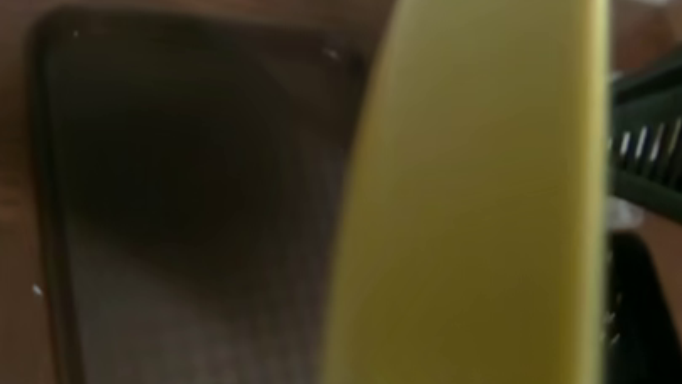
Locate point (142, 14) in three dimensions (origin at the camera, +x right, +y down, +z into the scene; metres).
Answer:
(-0.166, -0.148, 0.471)

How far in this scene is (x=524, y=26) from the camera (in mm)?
85

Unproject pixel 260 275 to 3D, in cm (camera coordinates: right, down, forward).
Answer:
(-6.3, 6.6, 42.8)

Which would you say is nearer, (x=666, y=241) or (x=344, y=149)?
(x=344, y=149)

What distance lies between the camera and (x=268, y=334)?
16.13 inches

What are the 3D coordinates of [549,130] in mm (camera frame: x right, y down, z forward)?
(29, -8, 76)

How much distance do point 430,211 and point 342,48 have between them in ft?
1.64

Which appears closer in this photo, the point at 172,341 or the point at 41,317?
the point at 41,317

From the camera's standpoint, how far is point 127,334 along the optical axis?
366 mm

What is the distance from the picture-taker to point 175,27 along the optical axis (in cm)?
48.4

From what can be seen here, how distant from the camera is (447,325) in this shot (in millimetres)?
76

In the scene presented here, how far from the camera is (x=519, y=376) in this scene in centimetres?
6.6

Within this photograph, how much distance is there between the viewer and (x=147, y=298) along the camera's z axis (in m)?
0.38

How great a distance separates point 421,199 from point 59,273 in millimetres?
345

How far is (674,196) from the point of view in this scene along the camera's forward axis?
17.6cm

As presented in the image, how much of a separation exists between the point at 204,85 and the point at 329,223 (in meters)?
0.16

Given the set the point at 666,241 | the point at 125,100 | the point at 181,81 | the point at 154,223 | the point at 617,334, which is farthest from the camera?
the point at 666,241

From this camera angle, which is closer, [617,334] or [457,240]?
[457,240]

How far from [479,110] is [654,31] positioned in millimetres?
993

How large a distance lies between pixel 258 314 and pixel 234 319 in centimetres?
1.9

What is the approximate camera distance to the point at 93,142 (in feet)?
1.35

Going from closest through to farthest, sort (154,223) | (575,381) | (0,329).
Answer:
(575,381) < (0,329) < (154,223)
